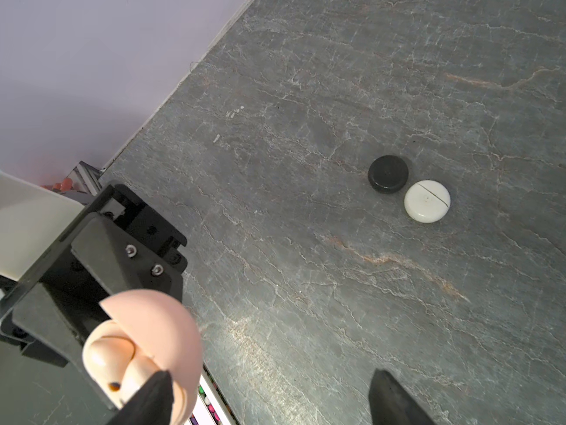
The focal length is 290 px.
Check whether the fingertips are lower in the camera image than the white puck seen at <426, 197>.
yes

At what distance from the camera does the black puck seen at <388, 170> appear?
~384 millimeters

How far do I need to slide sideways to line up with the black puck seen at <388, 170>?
right: 155 millimeters

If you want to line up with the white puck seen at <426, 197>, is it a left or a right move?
right

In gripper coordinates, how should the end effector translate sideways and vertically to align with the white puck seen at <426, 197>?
right: 190 millimeters and down: 46 millimeters

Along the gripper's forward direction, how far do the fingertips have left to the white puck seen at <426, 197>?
~269 millimeters

